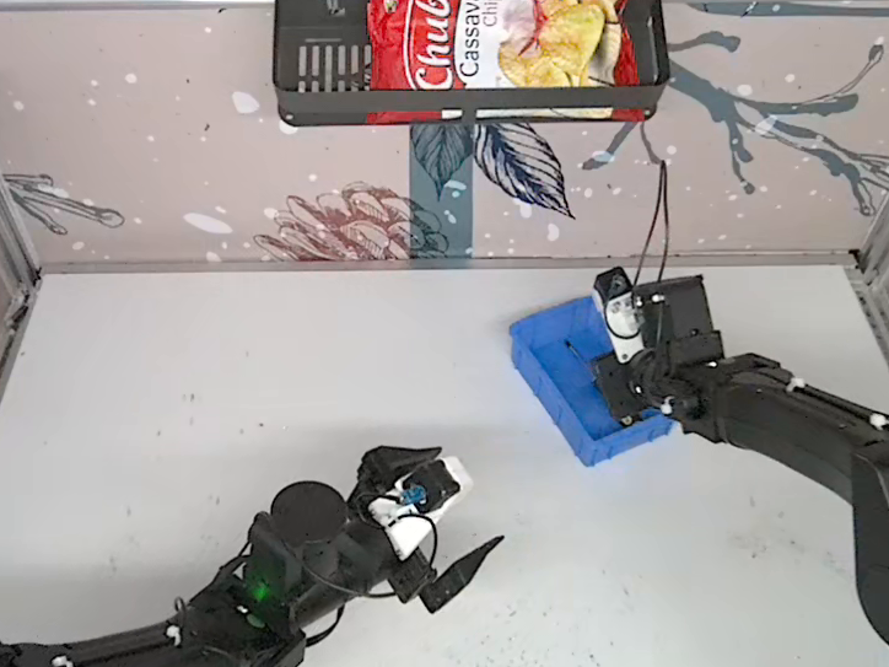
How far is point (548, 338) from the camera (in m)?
1.118
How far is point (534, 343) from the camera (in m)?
1.117
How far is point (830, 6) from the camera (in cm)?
99.4
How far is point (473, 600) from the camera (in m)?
0.925
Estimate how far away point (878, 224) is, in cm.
121.7
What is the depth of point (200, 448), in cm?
107.1
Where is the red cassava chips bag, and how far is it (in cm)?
(442, 14), 89.2 cm
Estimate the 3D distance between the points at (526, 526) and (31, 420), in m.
0.605
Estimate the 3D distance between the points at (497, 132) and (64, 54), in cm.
52.5
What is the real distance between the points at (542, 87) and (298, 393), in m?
0.460
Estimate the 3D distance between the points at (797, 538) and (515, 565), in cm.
31.0
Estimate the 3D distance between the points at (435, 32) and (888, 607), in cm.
64.3
